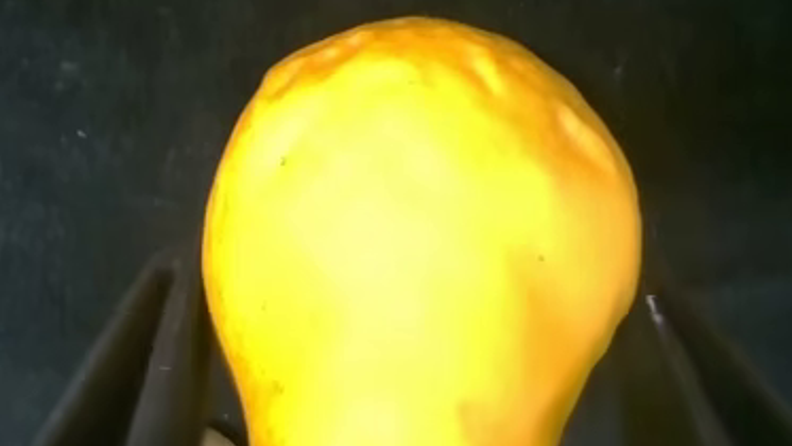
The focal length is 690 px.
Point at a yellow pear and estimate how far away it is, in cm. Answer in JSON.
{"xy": [421, 245], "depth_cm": 8.9}
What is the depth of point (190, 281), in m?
0.117
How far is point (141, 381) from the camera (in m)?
0.101
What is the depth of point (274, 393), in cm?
9.3
